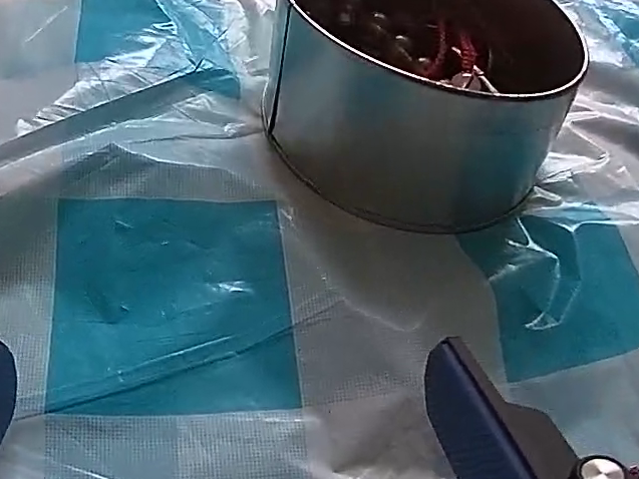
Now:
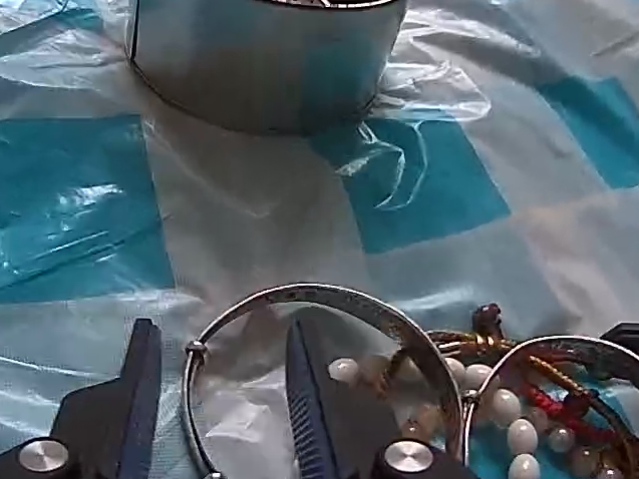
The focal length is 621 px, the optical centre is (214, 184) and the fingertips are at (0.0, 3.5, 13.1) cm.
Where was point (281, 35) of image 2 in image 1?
[440, 120]
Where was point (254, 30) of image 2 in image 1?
[410, 112]
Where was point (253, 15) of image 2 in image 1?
[410, 95]
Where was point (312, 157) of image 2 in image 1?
[462, 262]
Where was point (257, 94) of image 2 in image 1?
[408, 185]
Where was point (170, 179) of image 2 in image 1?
[305, 280]
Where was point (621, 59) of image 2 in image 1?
out of view
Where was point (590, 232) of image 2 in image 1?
out of view
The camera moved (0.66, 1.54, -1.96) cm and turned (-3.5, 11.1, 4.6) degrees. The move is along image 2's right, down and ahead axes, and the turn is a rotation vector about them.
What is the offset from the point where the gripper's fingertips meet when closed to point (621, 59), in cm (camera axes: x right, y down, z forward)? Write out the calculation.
Match in image 1: out of view, so can't triangulate
Estimated depth ≈ 24.2 cm
Right of the camera ≈ 19.1 cm
Down from the camera ≈ -5.9 cm
From the fingertips = (right, down, depth) − fingertips = (19.1, -5.9, 24.2) − (0.0, 3.5, 13.1) = (19.1, -9.4, 11.1) cm
Is that point where the fingertips would close? no
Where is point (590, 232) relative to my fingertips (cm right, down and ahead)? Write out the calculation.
Match in image 1: out of view, so can't triangulate
Estimated depth ≈ 18.5 cm
Right of the camera ≈ 12.9 cm
Down from the camera ≈ 1.7 cm
From the fingertips = (right, down, depth) − fingertips = (12.9, 1.7, 18.5) − (0.0, 3.5, 13.1) = (12.9, -1.8, 5.4) cm
Is that point where the fingertips would close? no
